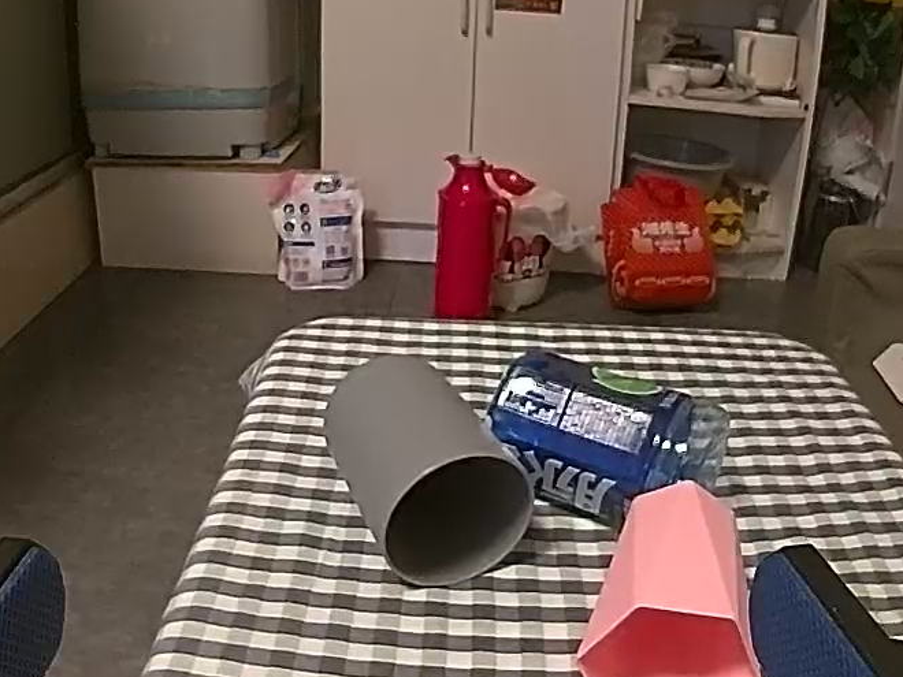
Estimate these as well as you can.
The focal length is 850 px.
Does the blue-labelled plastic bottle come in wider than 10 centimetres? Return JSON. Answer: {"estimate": false}
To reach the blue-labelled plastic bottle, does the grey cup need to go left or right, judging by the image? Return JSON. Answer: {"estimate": "right"}
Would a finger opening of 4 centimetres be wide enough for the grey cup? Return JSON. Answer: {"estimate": false}
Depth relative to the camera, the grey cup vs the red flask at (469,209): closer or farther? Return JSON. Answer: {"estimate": "closer"}
